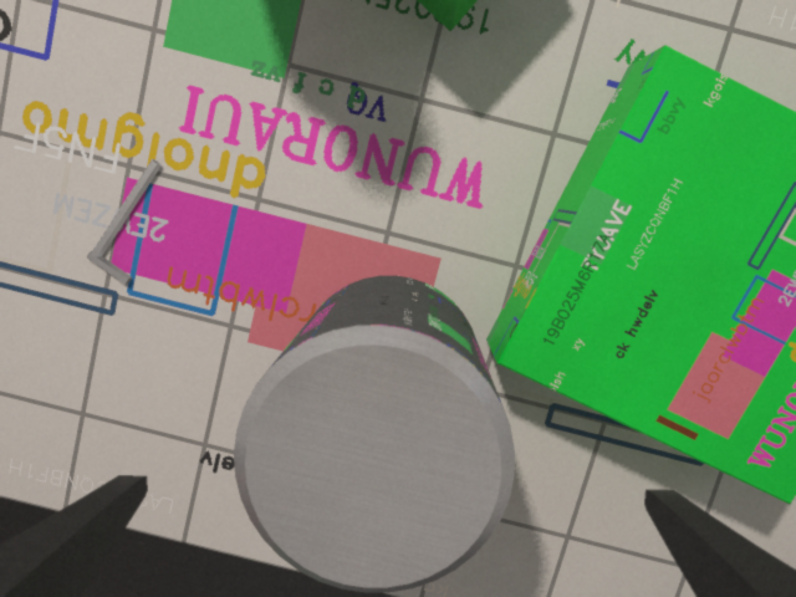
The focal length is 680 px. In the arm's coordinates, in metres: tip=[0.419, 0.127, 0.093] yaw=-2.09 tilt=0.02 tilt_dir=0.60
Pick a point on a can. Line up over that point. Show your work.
Can: pixel (377, 440)
Spot straight below the gripper: (399, 440)
Offset right in the picture: about -0.005 m
Offset up in the picture: about -0.001 m
Picture right, in the arm's axes = (cos(yaw), sin(yaw)) = (cos(-2.09), sin(-2.09)) = (-0.496, -0.868)
Picture up, in the arm's axes = (-sin(yaw), cos(yaw)) = (0.868, -0.496)
Move = offset right * picture right + offset up * picture up = -0.005 * (-0.496, -0.868) + (-0.001) * (0.868, -0.496) = (0.002, 0.005) m
Goal = tip + move = (0.419, 0.127) + (0.002, 0.005) = (0.421, 0.132) m
Distance to move = sqrt(0.002^2 + 0.005^2) = 0.005 m
Lined up to begin with (within 0.02 m)? 0.005 < 0.02, so yes
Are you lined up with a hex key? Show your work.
Hex key: pixel (120, 222)
Spot straight below the gripper: (399, 440)
Offset right in the picture: about -0.117 m
Offset up in the picture: about 0.047 m
Picture right, in the arm's axes = (cos(yaw), sin(yaw)) = (cos(-2.09), sin(-2.09)) = (-0.496, -0.868)
Picture up, in the arm's axes = (-sin(yaw), cos(yaw)) = (0.868, -0.496)
Move = offset right * picture right + offset up * picture up = -0.117 * (-0.496, -0.868) + 0.047 * (0.868, -0.496) = (0.099, 0.078) m
Goal = tip + move = (0.419, 0.127) + (0.099, 0.078) = (0.518, 0.205) m
Distance to move = sqrt(0.099^2 + 0.078^2) = 0.126 m
Lined up (within 0.02 m)? 0.126 >= 0.02, so no
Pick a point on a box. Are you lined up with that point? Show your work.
Box: pixel (673, 274)
Spot straight below the gripper: (399, 440)
Offset right in the picture: about 0.092 m
Offset up in the picture: about 0.036 m
Picture right, in the arm's axes = (cos(yaw), sin(yaw)) = (cos(-2.09), sin(-2.09)) = (-0.496, -0.868)
Picture up, in the arm's axes = (-sin(yaw), cos(yaw)) = (0.868, -0.496)
Move = offset right * picture right + offset up * picture up = 0.092 * (-0.496, -0.868) + 0.036 * (0.868, -0.496) = (-0.014, -0.098) m
Goal = tip + move = (0.419, 0.127) + (-0.014, -0.098) = (0.405, 0.029) m
Distance to move = sqrt((-0.014)^2 + (-0.098)^2) = 0.099 m
Lined up (within 0.02 m)? 0.099 >= 0.02, so no
